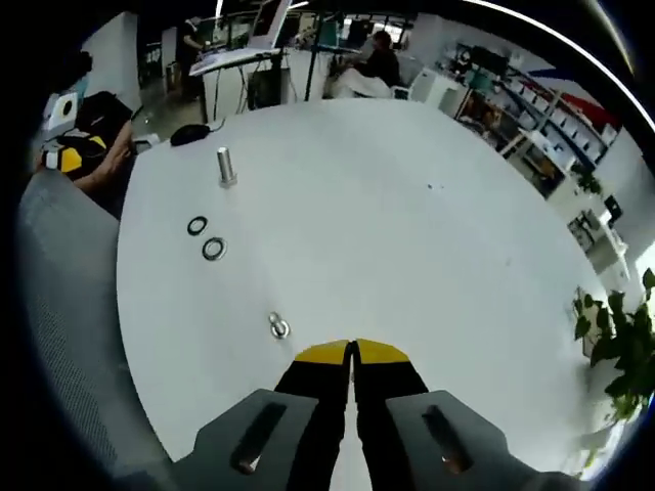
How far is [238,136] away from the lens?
0.427 metres

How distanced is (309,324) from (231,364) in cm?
10.3

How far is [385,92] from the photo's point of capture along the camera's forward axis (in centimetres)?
181.3

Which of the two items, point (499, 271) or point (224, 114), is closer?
point (499, 271)

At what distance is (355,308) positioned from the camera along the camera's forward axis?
0.251 metres

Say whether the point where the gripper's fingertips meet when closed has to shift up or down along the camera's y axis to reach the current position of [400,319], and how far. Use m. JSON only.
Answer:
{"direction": "down", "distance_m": 0.038}

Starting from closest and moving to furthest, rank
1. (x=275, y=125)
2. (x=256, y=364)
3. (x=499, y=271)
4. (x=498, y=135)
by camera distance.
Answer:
(x=256, y=364) < (x=499, y=271) < (x=275, y=125) < (x=498, y=135)

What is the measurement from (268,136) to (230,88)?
1.837m

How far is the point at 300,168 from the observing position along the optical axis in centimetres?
38.2

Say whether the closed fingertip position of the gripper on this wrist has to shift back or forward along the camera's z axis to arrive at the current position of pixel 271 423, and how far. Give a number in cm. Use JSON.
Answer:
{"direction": "back", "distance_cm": 8.3}

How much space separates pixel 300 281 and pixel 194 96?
3.969 metres

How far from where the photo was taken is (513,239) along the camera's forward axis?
38.6 cm

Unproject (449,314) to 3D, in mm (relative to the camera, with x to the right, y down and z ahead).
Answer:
(151, 98, 264)

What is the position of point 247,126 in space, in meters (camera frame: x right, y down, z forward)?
(-0.242, -0.305, 0.459)

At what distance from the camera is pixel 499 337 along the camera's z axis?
0.818 feet

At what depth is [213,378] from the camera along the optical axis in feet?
0.564

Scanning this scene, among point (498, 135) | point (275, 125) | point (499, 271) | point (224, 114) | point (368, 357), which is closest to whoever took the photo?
point (368, 357)

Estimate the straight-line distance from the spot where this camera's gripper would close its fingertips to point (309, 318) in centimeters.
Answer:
12.1

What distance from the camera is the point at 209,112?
155.2cm

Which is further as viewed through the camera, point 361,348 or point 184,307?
point 184,307

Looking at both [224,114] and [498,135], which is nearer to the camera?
[224,114]

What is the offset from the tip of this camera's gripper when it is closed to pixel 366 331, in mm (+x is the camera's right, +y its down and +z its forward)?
(18, 46, 109)

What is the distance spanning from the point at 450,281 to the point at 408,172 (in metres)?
0.256

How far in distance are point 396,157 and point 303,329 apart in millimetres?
419

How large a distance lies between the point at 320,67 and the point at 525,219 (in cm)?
224.7

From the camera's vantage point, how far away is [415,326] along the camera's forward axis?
247 mm

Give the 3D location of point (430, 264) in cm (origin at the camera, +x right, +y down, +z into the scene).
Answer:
(13.4, 3.0, 30.6)
